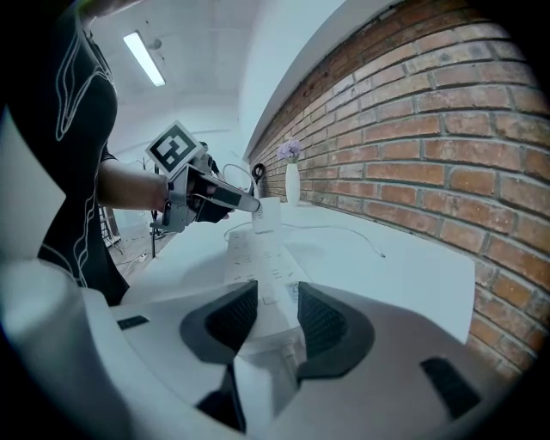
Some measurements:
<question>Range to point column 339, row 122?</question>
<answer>Maybe 413 mm.</answer>
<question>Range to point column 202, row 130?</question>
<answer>Maybe 2280 mm.</answer>
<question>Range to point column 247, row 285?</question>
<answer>Maybe 100 mm.</answer>
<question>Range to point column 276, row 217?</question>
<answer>Maybe 253 mm.</answer>
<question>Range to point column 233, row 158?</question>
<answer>Maybe 2677 mm.</answer>
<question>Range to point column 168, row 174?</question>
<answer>Maybe 142 mm.</answer>
